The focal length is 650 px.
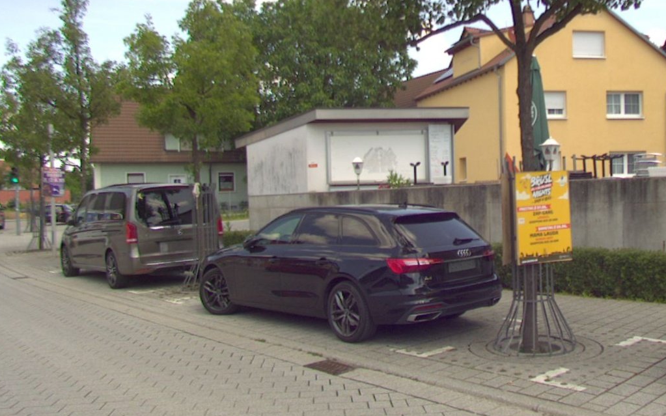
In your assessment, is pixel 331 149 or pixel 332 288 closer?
pixel 332 288

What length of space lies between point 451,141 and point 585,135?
15.9 meters

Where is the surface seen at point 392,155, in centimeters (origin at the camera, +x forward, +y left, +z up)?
(1575, -149, 125)

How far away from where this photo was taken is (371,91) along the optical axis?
1617 inches

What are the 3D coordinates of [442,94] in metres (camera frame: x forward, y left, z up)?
(35.57, -6.14, 6.14)

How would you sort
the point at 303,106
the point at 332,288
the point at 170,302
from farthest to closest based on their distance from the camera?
the point at 303,106 > the point at 170,302 > the point at 332,288

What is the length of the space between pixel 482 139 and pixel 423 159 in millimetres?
16197

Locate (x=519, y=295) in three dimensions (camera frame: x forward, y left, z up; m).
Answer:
(6.29, -1.85, -0.85)

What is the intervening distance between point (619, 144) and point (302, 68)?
64.9 ft

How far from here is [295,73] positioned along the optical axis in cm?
4051

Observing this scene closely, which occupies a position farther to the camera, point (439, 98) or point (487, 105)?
point (439, 98)

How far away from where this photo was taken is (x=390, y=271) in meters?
6.44

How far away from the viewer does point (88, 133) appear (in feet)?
57.2

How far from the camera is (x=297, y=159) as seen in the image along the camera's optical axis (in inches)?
634

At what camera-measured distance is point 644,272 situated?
27.6 feet

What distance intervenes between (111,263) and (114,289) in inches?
20.8

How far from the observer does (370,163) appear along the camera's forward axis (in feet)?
51.7

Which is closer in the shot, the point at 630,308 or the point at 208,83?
the point at 630,308

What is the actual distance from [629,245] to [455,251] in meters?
4.12

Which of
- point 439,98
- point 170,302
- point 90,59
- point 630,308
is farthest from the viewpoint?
point 439,98

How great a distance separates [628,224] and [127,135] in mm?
43719

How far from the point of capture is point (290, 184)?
647 inches

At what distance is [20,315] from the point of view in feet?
34.2
